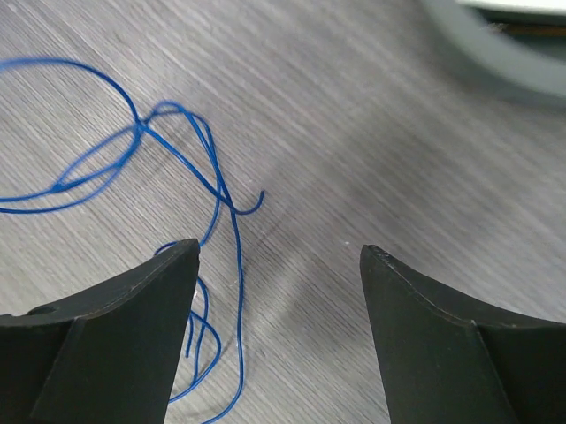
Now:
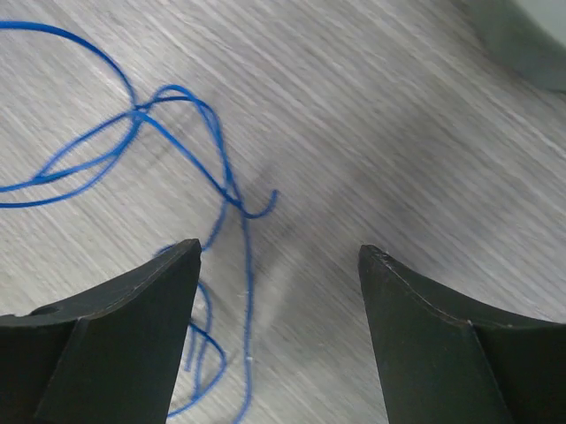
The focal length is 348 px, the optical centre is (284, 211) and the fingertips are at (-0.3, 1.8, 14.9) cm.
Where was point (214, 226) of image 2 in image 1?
[207, 222]
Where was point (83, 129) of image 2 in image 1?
[93, 138]
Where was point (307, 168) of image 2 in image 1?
[288, 168]
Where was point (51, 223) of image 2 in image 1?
[62, 223]
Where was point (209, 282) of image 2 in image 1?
[203, 273]
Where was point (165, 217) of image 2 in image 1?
[164, 215]
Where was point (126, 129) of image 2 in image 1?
[131, 139]
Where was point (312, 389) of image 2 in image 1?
[295, 369]
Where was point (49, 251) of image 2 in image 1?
[59, 247]
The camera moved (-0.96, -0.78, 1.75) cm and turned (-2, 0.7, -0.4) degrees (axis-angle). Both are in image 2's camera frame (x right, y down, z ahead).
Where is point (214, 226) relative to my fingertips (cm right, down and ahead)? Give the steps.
Match in image 1: (207, 222)
Lens distortion: small
Without the rotation = (207, 222) rotated by (2, -0.7, 0.4) degrees = (203, 209)
Parallax in y = 209 - 226 = -17 px
Pixels from centre = 209 - 211 = -2 px
Depth = (focal length · move down - pixels from centre · move ahead) / parallax = (348 · (-0.78) - (-2) · 1.75) / (-17) = (-271.44 - (-3.5)) / (-17) = -267.94 / (-17) = 15.8 cm
Right of the camera = (x - centre x) · depth / focal length = (214 - 284) · 15.8 / 348 = -3.2 cm
Down from the camera = (y - centre y) · depth / focal length = (226 - 211) · 15.8 / 348 = 0.7 cm
Offset = (right, down, depth) - fingertips = (-3.2, 0.7, 15.8) - (-0.3, 1.8, 14.9) = (-2.9, -1.1, 0.9) cm
Between the fingers? maybe
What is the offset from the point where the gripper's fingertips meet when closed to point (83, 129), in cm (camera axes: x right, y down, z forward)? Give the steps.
Match in image 1: (93, 138)
Lens distortion: small
Without the rotation = (93, 138) rotated by (2, -0.7, 0.4) degrees = (86, 123)
Parallax in y = 123 - 129 = -6 px, too small to triangulate
Depth by eye ≈ 17.6 cm
Right of the camera = (x - centre x) · depth / focal length = (83 - 284) · 17.6 / 348 = -10.2 cm
Down from the camera = (y - centre y) · depth / focal length = (129 - 211) · 17.6 / 348 = -4.1 cm
Offset = (right, down, depth) - fingertips = (-10.2, -4.1, 17.6) - (-0.3, 1.8, 14.9) = (-9.9, -5.9, 2.7) cm
Between the fingers? no
